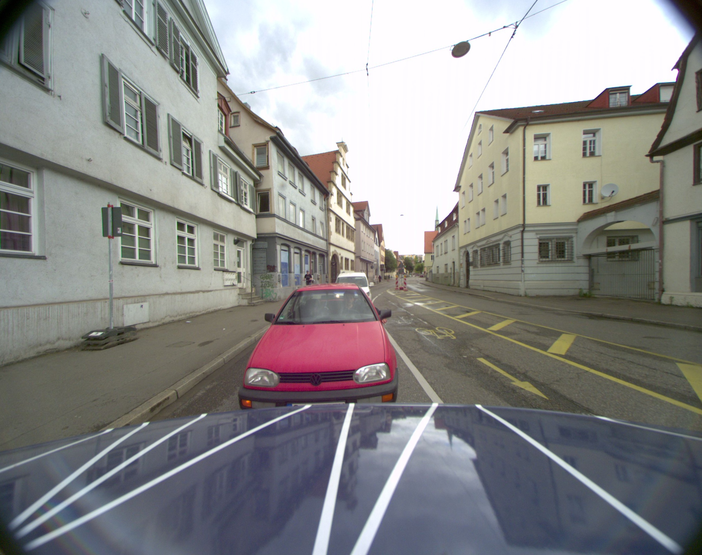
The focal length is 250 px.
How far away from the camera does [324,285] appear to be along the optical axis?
23.4 meters

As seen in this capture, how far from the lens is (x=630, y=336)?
6.48 m

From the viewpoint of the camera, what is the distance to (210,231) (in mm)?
9944

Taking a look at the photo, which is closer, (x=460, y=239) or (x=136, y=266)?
(x=136, y=266)

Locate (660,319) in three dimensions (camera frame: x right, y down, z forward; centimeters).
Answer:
(1032, 131, 825)

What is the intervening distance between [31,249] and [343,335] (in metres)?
6.08

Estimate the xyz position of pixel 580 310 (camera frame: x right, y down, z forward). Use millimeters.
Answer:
(9879, 1322, 10682)

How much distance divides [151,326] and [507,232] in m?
19.8

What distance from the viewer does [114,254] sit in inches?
236

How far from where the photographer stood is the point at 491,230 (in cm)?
1936

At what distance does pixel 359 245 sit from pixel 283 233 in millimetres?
23148

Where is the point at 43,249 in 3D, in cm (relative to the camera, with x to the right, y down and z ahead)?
(-579, -58, 462)

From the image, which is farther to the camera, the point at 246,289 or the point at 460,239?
the point at 460,239

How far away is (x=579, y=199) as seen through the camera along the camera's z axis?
14.9m

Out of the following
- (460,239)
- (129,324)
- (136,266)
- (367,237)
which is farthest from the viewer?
(367,237)

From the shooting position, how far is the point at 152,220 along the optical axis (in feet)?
23.6

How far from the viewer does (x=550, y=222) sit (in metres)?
15.1

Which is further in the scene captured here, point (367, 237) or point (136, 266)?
point (367, 237)

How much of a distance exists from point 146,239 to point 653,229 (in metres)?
19.7

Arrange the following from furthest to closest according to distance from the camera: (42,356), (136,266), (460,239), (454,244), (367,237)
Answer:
1. (367,237)
2. (454,244)
3. (460,239)
4. (136,266)
5. (42,356)

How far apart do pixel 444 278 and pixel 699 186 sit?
25345 millimetres

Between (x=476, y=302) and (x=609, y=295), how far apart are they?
8.29 metres

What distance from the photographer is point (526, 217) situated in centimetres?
1526
